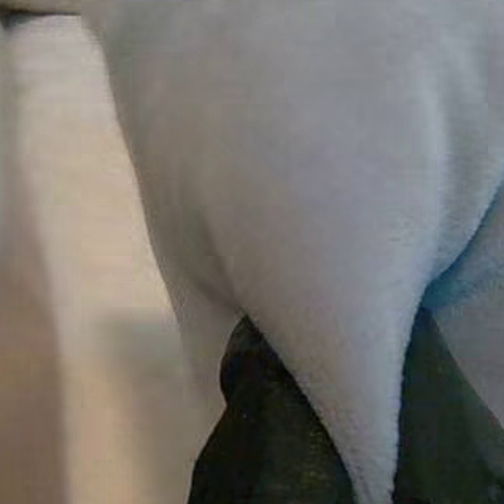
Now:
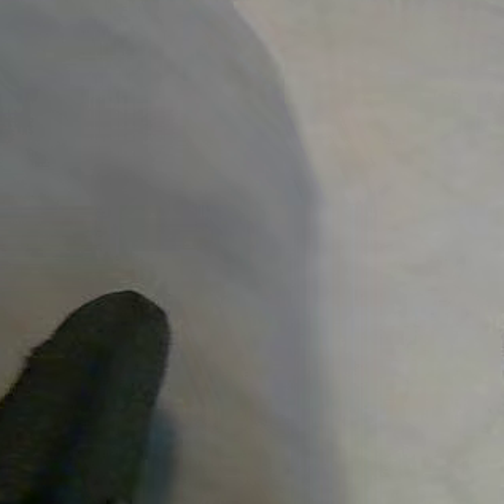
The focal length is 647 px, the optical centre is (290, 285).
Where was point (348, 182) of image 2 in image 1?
hidden
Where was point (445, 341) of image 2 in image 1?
out of view
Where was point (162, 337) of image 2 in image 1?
on the gripper
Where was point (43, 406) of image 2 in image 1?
on the gripper
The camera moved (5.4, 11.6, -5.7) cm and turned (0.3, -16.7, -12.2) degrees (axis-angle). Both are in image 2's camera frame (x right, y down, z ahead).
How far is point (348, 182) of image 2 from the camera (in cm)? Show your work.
In image 1: hidden, so can't triangulate
Depth ~ 44.7 cm
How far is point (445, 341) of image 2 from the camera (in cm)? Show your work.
In image 1: out of view, so can't triangulate
Depth ~ 32.2 cm
